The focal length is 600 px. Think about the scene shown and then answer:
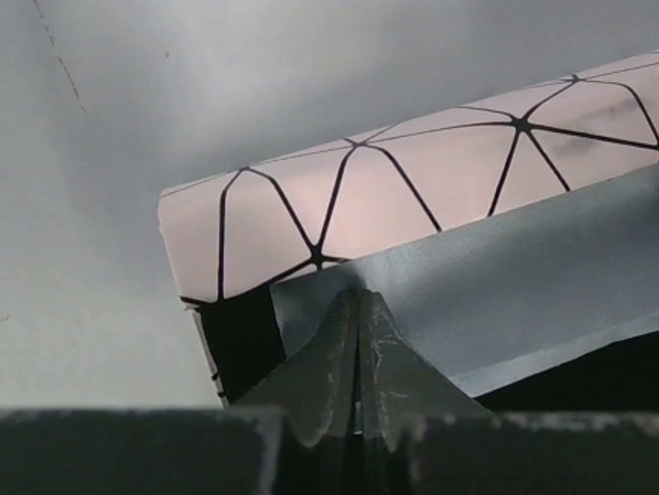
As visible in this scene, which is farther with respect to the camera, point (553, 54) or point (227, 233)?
point (553, 54)

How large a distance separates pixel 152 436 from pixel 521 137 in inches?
4.28

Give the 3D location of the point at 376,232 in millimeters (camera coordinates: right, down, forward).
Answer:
(10, -3, 119)

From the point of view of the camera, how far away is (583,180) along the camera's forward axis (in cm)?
12.7

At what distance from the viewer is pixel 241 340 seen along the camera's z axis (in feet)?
0.41

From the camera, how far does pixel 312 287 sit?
0.488 feet

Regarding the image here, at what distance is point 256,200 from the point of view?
4.66 inches

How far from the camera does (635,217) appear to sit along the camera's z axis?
0.537ft

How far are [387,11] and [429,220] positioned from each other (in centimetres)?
5.4

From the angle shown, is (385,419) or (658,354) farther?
(658,354)

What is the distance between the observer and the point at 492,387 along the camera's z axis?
16.5cm

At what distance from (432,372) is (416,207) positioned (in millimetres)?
39

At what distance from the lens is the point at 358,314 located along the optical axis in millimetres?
124

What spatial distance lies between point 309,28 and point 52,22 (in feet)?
0.18

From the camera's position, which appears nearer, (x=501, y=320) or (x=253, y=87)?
(x=253, y=87)

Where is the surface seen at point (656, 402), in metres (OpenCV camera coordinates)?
(0.088, 0.042, 0.156)

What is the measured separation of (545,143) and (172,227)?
0.261ft

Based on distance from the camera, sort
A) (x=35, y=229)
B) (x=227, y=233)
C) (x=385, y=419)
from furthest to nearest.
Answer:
(x=35, y=229)
(x=227, y=233)
(x=385, y=419)

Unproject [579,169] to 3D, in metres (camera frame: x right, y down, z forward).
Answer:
(0.055, -0.017, 0.127)

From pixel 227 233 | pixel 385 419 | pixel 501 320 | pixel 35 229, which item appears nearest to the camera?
pixel 385 419

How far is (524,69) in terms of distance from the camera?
14.9cm

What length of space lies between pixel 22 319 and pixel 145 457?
12.4 centimetres

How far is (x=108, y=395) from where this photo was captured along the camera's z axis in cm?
15.1
